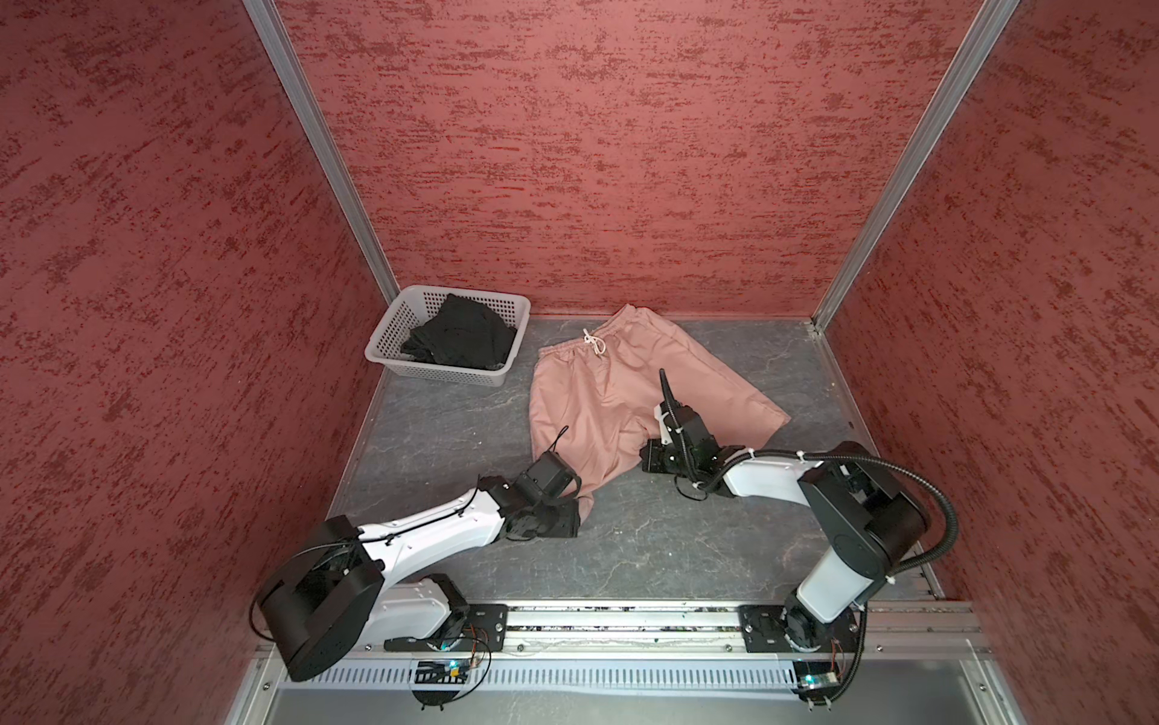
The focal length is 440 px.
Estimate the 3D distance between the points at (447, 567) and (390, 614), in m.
0.309
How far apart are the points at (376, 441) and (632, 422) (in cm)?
58.6
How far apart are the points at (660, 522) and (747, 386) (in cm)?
40.8
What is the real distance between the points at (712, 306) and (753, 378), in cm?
24.9
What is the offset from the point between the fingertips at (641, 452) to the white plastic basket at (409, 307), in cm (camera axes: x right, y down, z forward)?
-59.3, -34.1, 20.6
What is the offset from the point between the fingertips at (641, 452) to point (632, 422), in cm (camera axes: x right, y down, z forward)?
-1.7, -6.0, 3.1
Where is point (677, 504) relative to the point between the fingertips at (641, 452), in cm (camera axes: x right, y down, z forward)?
6.9, 9.7, -5.1
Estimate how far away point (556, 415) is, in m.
1.009
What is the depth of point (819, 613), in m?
0.631
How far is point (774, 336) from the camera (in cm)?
120.7
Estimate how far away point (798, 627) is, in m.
0.665
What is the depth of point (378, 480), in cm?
93.2
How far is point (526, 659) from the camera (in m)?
0.727
